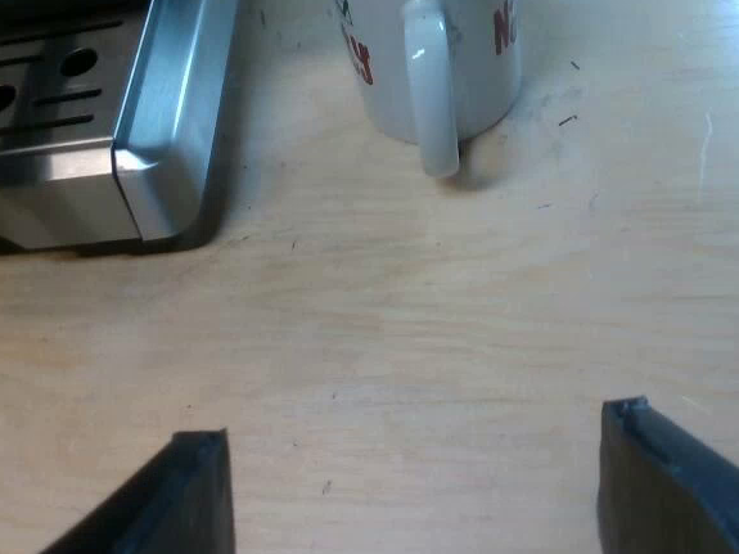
Is it the case that the spot at [237, 3] is closer to the camera than the white mug at [423, 50]? (yes/no)
=> no
Is it the case that the spot at [67, 55] is closer to the camera than the spot at [9, 544]? (yes/no)
=> no
Tell me the distance between the camera and the spot at [192, 184]. Reply in plain English.
=> In this image, the depth of the spot at [192, 184] is roughly 36 cm.
The spot at [163, 129] — depth? Reply in plain English.
=> Judging by eye, the spot at [163, 129] is 35 cm from the camera.
What's the 3D distance the white mug at [423, 50] to the spot at [237, 3]? Reply in plain English.
=> As the crow flies, the white mug at [423, 50] to the spot at [237, 3] is 17 cm.
